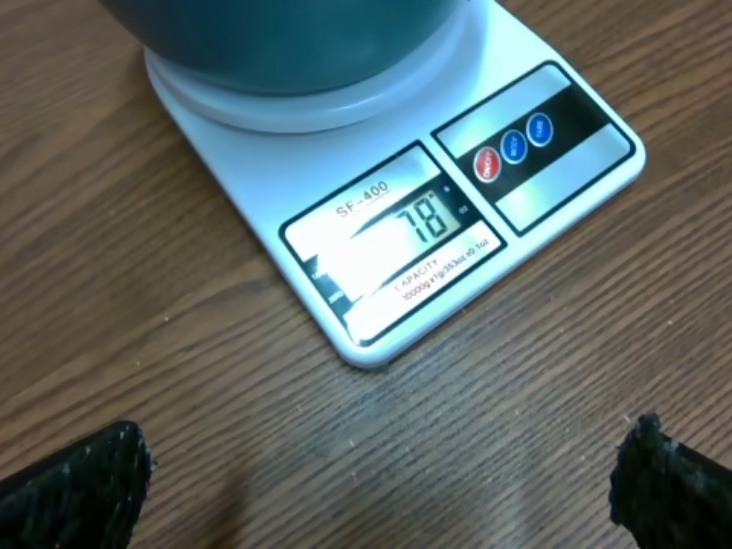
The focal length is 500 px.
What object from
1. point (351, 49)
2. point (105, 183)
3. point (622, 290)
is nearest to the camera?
point (351, 49)

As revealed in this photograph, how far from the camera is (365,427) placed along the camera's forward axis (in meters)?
0.18

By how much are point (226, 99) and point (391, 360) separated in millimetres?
118

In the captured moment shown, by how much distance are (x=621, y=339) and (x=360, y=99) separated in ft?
0.44

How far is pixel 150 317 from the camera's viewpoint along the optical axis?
198mm

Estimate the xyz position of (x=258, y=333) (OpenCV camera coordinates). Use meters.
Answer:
(-0.041, 0.023, 0.193)

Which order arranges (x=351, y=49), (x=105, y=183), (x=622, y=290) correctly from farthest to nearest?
(x=105, y=183) → (x=622, y=290) → (x=351, y=49)

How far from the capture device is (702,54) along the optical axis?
0.24 meters

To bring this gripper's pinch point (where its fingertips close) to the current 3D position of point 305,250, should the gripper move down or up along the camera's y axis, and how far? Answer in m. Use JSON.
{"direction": "up", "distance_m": 0.043}

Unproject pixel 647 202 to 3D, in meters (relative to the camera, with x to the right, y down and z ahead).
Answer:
(0.121, -0.031, 0.205)

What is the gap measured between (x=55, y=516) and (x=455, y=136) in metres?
0.17

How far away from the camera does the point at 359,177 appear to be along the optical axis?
19.3 centimetres

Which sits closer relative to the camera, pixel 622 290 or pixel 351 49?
pixel 351 49

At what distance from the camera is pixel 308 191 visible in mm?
192

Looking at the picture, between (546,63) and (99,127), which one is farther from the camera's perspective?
(99,127)

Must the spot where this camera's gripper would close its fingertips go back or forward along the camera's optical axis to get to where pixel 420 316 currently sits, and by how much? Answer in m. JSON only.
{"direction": "forward", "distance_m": 0.080}

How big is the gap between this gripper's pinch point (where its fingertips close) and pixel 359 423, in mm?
85

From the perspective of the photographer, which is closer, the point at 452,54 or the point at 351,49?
the point at 351,49

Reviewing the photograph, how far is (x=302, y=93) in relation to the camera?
0.19 metres

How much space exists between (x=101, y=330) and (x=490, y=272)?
15.2 centimetres

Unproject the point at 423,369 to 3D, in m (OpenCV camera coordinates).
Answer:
(0.021, 0.035, 0.183)

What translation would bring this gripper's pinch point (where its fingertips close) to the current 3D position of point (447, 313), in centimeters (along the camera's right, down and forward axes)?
(2.5, -2.0, 8.2)

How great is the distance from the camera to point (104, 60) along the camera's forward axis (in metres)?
0.26

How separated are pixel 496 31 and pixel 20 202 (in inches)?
8.80

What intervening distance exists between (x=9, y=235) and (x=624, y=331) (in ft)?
0.84

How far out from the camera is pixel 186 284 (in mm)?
203

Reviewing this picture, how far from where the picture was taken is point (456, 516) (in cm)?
16.3
